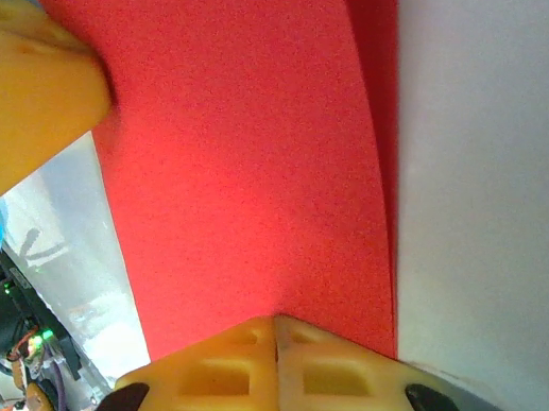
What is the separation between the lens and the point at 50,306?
1.246ft

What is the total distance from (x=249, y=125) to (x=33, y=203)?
0.210 meters

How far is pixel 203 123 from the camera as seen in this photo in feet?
0.265

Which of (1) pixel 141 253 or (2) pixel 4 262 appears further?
(2) pixel 4 262

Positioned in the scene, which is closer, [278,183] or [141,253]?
[278,183]

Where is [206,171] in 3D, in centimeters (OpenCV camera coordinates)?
(-1.4, -0.7, 8.7)

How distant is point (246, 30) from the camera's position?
6.3cm

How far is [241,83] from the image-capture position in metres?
0.069

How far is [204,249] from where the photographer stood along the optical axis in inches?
4.07

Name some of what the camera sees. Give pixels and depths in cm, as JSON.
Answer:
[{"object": "sheet", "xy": [242, 144], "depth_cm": 7.5}]

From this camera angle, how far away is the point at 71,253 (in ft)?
0.715

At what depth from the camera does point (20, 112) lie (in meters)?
0.087

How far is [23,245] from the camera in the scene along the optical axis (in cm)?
33.3

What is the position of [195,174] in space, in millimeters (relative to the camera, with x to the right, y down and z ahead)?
(-17, -7, 91)

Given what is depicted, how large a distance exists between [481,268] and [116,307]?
181 millimetres

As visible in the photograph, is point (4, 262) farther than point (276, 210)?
Yes

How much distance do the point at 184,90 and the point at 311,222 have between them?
36mm

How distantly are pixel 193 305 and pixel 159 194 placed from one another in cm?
3.6
